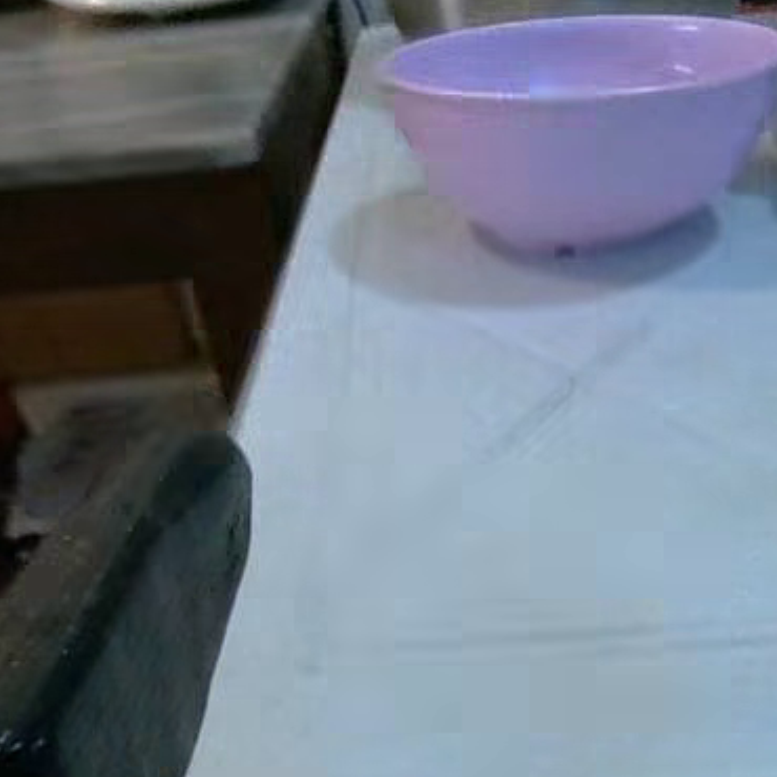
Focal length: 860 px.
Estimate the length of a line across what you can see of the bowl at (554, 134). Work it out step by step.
Real size ≈ 11.7 cm
Edge pixels: (408, 143), (764, 122)
Size in pixels = sqrt((764 - 408)^2 + (143 - 122)^2) = 357 px
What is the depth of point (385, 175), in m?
0.398
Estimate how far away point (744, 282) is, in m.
0.281
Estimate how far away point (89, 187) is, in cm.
49.0
